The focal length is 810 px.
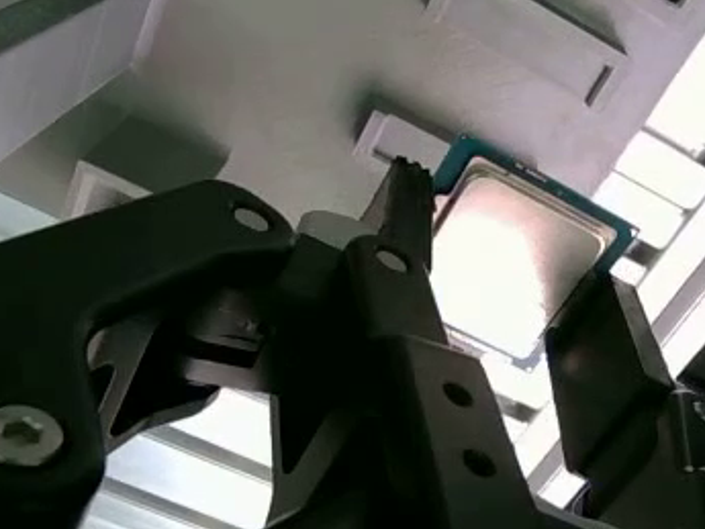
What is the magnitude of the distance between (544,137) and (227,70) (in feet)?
0.321

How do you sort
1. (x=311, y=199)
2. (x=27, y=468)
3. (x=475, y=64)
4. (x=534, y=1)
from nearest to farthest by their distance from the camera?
(x=27, y=468) → (x=534, y=1) → (x=475, y=64) → (x=311, y=199)

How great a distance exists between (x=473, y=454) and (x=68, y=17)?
14.8 cm

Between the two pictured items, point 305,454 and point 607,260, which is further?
point 607,260

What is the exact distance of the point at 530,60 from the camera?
0.756 feet

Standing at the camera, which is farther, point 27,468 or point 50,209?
point 50,209

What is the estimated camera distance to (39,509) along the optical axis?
65 mm

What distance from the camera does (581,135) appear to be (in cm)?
24.6

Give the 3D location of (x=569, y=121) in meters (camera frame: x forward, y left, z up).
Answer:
(0.245, -0.066, 0.044)

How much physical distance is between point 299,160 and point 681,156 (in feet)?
0.402

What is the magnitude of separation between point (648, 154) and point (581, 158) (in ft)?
0.079

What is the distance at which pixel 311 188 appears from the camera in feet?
0.877

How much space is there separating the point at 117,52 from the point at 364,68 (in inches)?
2.71

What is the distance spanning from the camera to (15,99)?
17.5cm

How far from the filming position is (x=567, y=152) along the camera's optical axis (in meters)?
0.250

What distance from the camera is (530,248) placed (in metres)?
0.151

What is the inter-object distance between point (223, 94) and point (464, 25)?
0.077 m

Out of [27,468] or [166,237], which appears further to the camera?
[166,237]

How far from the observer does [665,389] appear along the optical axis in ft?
0.405

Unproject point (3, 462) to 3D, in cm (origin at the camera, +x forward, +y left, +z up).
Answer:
(6.6, 2.7, -1.6)

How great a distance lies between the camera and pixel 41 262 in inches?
3.57

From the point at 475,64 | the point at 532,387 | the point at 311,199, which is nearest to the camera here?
the point at 475,64

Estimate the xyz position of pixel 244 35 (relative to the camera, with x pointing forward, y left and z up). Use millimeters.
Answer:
(246, 31, 67)
